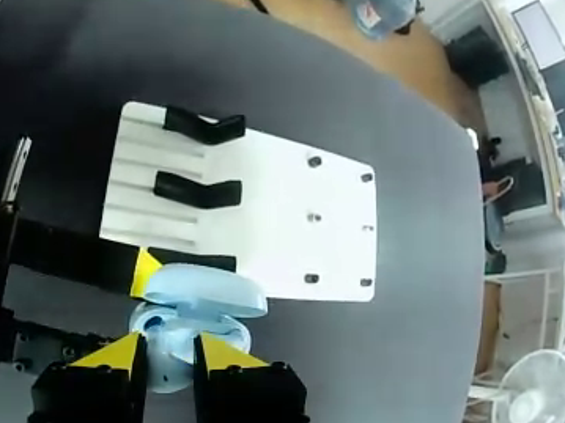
dist pixel <178, 275> to pixel <0, 381>? Give it in inches.
Answer:
8.5 in
dist pixel <332, 415> to pixel <320, 156>? Give it in inches.
Answer:
11.5 in
dist pixel <392, 371> to pixel <258, 71>? Give it in inches.
Answer:
16.0 in
